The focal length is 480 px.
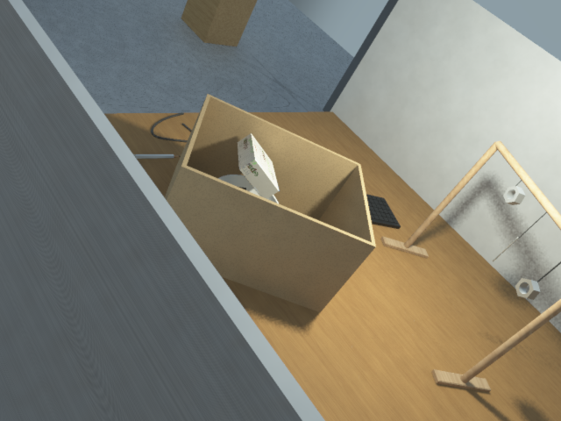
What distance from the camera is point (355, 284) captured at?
3.902 ft

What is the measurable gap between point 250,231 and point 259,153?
0.684 ft

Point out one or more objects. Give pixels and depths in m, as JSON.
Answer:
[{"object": "nut", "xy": [510, 194], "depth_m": 1.133}, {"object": "box", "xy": [257, 167], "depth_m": 0.970}]

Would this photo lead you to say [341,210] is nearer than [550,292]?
Yes

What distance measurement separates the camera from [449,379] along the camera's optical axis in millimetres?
1077

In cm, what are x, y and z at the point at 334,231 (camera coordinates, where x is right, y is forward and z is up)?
(10.2, 91.5, -3.9)

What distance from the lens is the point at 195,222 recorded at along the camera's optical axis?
913 millimetres

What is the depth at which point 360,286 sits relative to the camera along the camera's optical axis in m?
1.194

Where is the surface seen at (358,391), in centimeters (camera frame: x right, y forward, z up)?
(15.3, 94.6, -35.6)

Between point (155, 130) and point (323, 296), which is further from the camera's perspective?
point (155, 130)

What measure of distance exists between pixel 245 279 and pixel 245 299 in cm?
4.3

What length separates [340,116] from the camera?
6.272 feet

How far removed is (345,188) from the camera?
1.182m

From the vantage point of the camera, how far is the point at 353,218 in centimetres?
106.7

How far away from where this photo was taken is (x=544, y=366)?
131.3 centimetres

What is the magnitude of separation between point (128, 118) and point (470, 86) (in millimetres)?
1067

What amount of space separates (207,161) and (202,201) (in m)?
0.311

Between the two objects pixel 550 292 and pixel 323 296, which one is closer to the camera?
pixel 323 296
